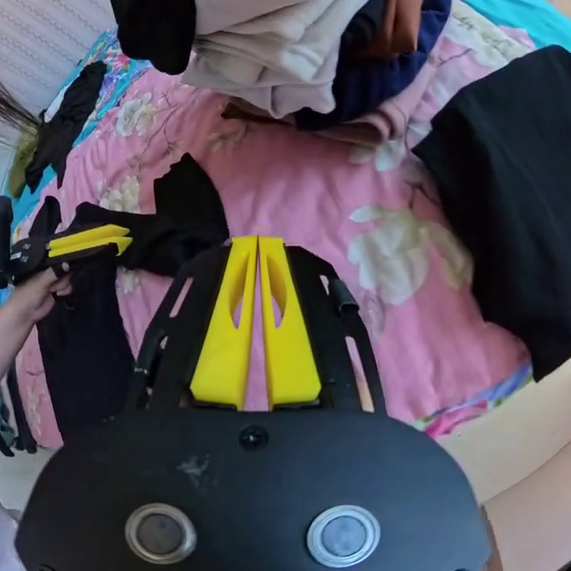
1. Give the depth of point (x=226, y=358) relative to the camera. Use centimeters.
7.0
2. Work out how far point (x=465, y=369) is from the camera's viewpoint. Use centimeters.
22.5
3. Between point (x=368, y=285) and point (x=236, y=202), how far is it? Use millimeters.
194
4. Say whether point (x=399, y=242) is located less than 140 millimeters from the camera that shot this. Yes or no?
No
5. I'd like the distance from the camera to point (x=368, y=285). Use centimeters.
26.2
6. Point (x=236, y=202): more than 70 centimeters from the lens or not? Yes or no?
No
